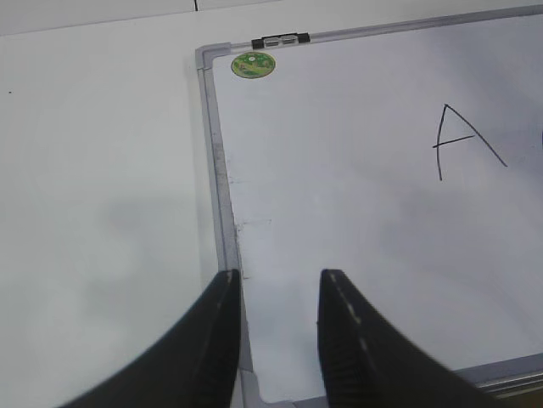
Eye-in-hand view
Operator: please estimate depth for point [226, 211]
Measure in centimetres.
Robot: 37.4 centimetres
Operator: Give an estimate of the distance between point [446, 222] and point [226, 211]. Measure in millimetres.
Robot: 190 millimetres
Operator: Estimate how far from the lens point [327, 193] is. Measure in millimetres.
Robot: 380 millimetres
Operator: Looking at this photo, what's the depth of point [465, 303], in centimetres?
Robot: 31.1 centimetres
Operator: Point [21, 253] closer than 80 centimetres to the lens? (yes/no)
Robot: Yes
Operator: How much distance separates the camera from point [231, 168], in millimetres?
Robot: 404 millimetres
